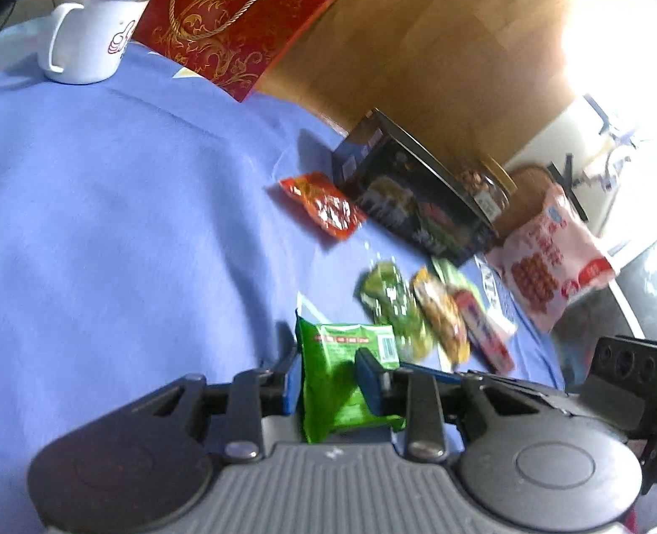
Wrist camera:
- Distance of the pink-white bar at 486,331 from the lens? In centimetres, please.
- 29.0 cm
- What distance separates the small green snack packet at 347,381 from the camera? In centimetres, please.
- 14.0 cm
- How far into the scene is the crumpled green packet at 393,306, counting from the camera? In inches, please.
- 9.0 in
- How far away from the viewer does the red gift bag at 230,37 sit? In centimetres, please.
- 24.9 cm
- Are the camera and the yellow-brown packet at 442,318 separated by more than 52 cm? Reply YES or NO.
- NO
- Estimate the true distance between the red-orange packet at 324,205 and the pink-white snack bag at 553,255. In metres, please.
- 0.481 m
